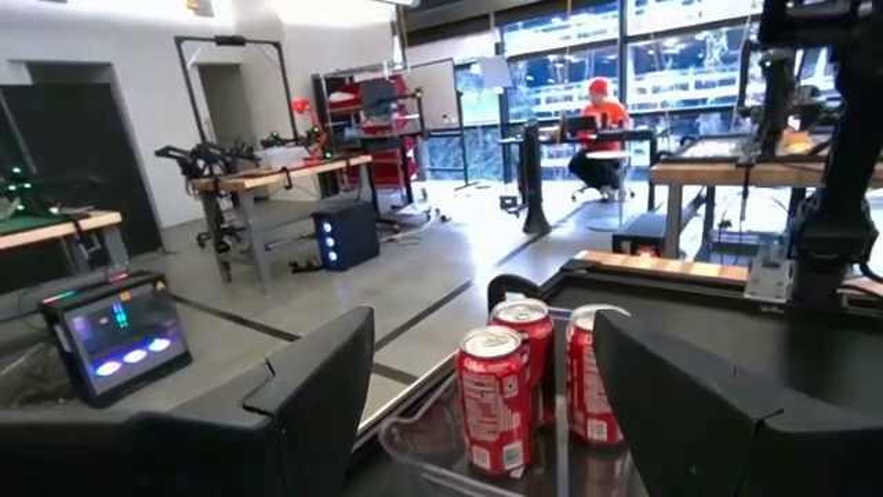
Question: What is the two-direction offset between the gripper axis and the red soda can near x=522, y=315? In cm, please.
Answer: Shift 6.3 centimeters to the right and 15.3 centimeters down.

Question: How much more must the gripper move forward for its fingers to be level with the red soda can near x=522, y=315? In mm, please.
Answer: Roughly 296 millimeters ahead of the tips.

